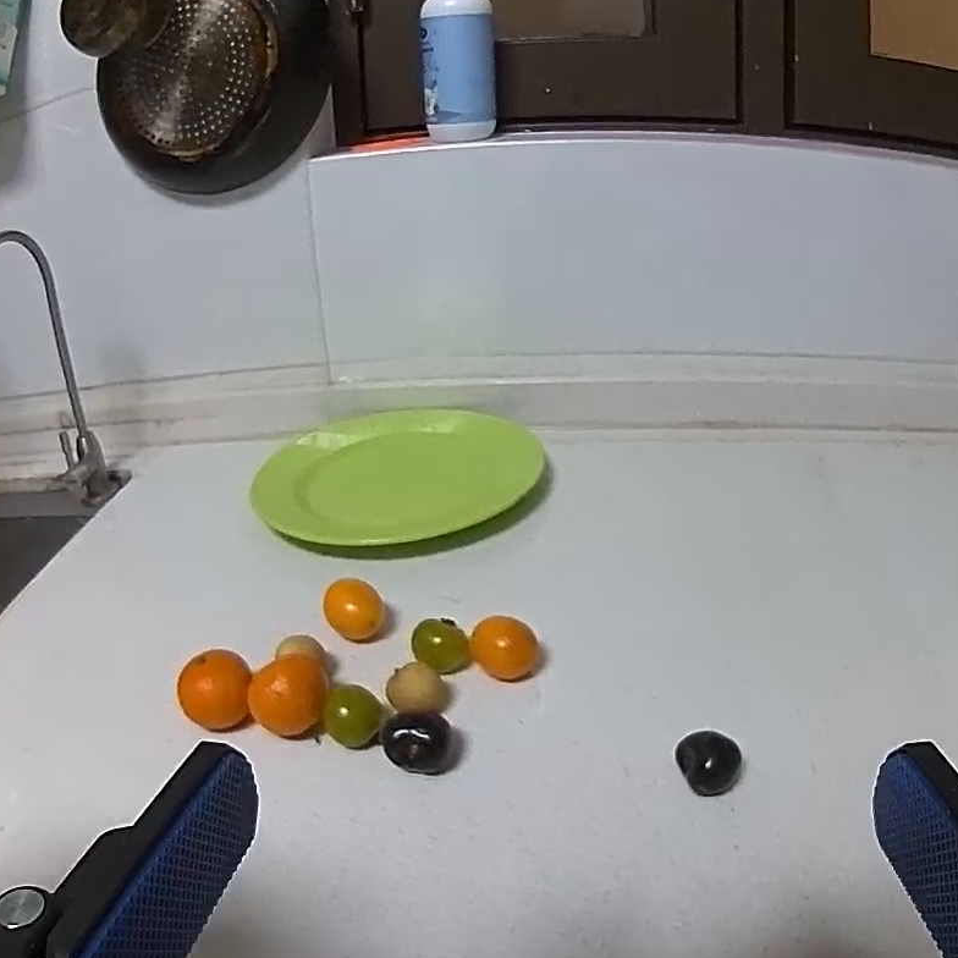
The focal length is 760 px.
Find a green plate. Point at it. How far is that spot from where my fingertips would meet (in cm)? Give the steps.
Where the fingertips would meet: pixel (570, 729), depth: about 12.9 cm
Green plate: pixel (381, 479), depth: about 55.7 cm
Ahead = object depth - fingertip depth = 55.7 - 12.9 = 42.8 cm
Right of the fingertips: about -13.9 cm
Down from the fingertips: about -6.8 cm
Straight-line distance = sqrt(ahead^2 + right^2 + down^2) = sqrt(42.8^2 + (-13.9)^2 + (-6.8)^2) = 45.5 cm
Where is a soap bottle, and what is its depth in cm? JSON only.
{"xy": [456, 21], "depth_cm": 49.3}
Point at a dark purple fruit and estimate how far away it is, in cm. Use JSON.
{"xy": [708, 760], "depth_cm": 29.4}
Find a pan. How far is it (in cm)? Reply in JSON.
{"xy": [212, 104], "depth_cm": 48.1}
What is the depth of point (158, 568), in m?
0.462
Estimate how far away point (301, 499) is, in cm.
52.5
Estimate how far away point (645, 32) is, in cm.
55.8
